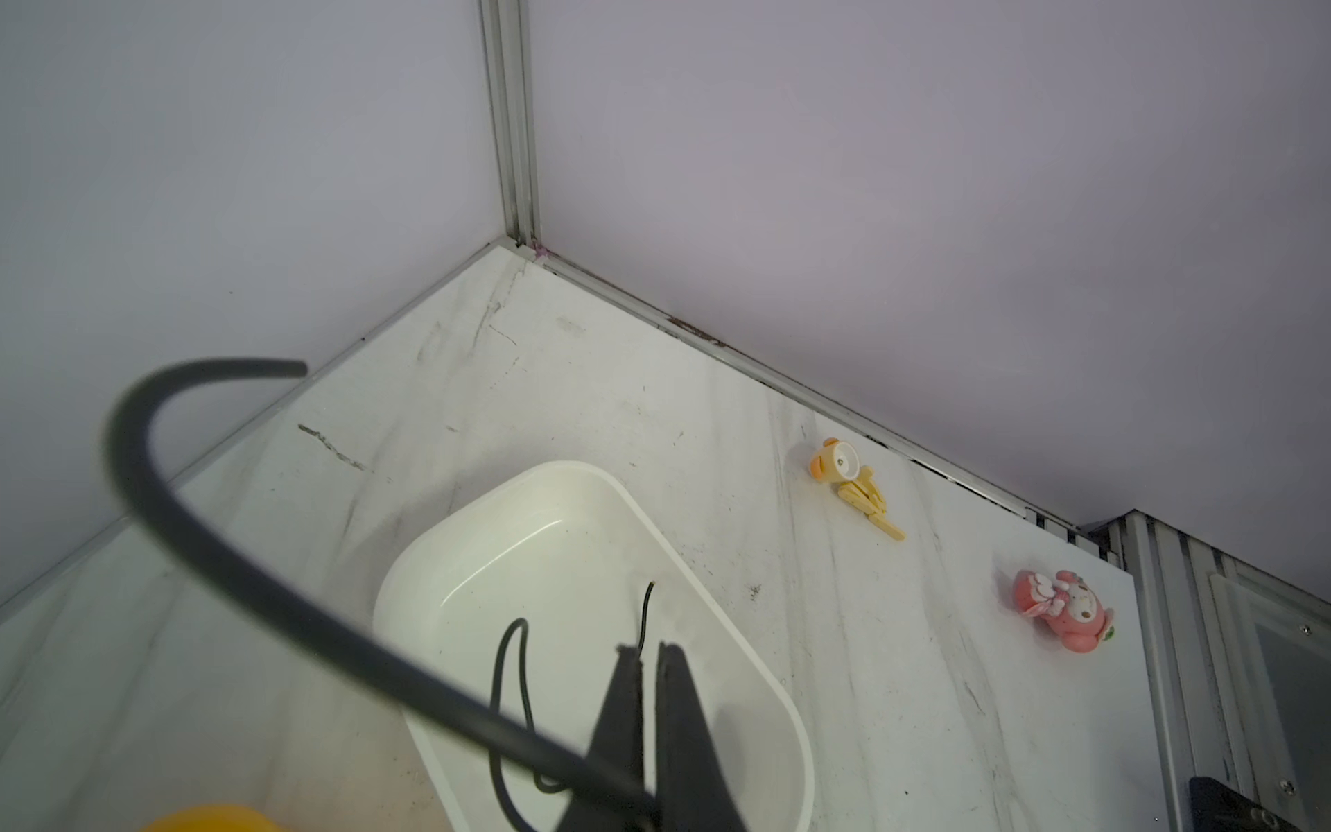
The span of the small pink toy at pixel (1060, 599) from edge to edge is 4 cm.
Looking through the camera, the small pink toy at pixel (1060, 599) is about 36 cm away.
